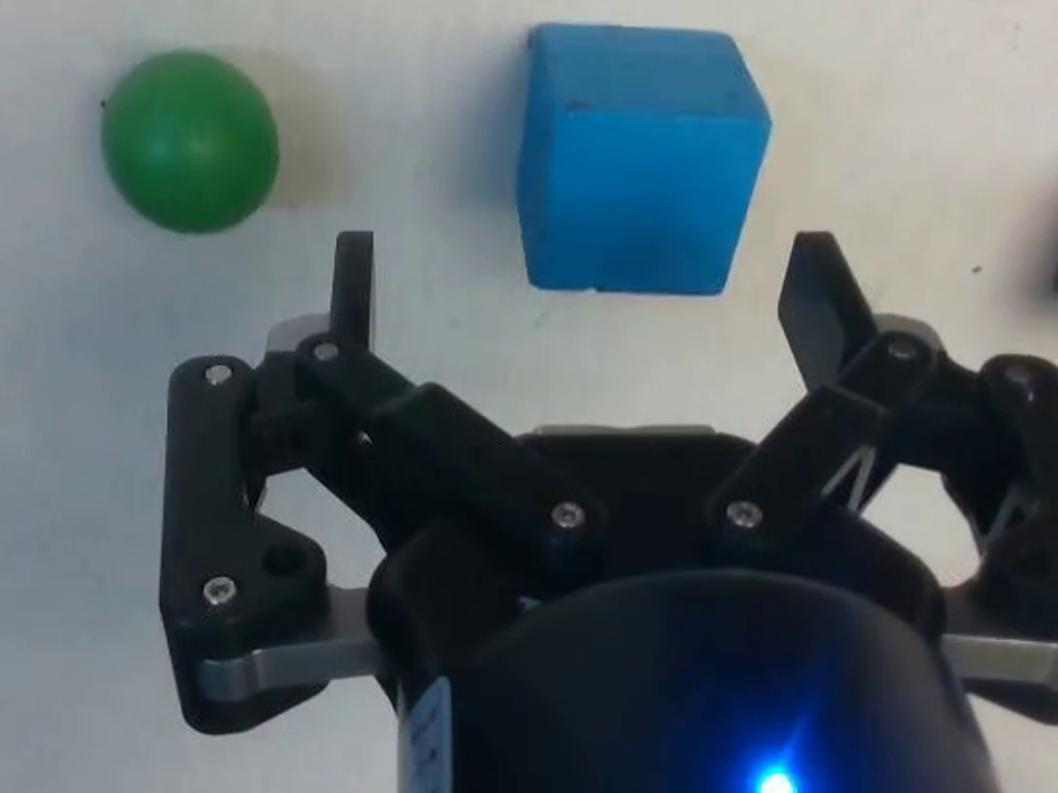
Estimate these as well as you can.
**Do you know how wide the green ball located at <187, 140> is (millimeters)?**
Approx. 42 mm

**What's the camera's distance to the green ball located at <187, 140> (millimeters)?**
Approx. 280 mm

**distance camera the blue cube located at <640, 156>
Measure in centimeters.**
Approx. 27.0 cm

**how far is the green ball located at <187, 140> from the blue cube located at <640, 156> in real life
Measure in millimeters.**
Approx. 106 mm

